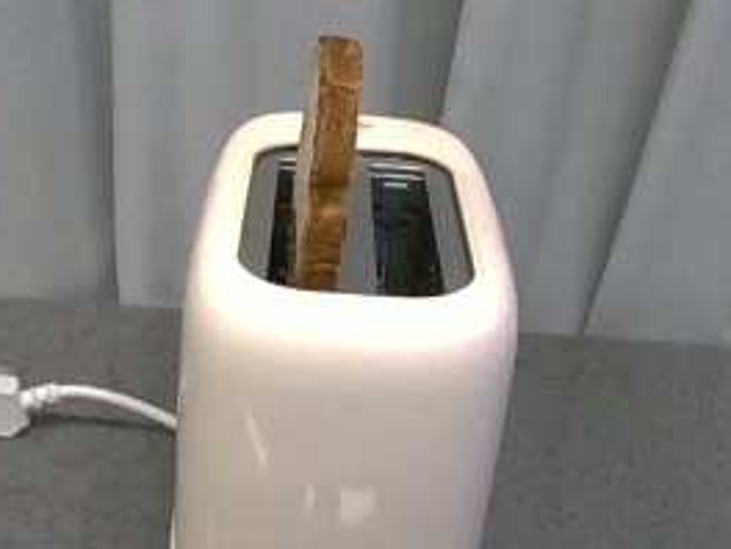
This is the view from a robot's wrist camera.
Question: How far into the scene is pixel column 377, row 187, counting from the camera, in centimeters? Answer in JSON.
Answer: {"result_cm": 51.9}

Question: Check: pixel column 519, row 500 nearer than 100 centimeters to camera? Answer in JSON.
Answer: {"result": true}

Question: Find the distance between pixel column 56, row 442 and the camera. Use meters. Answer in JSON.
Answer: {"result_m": 0.570}

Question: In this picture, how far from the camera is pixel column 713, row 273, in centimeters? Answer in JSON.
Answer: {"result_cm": 70.4}

